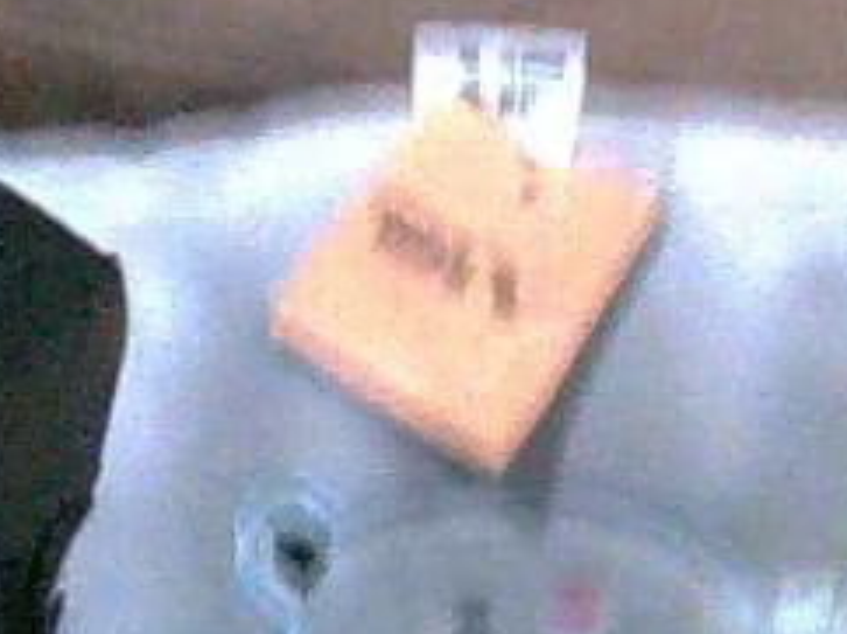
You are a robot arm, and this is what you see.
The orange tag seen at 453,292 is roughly 4 cm across.
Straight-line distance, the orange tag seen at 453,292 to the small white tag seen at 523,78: 4 cm.
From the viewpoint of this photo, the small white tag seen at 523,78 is 23 cm away.
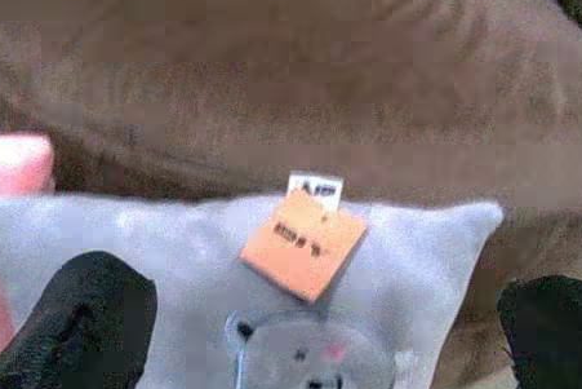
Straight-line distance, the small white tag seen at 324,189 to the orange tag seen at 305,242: 3 cm.
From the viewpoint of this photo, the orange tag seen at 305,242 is 24 cm away.
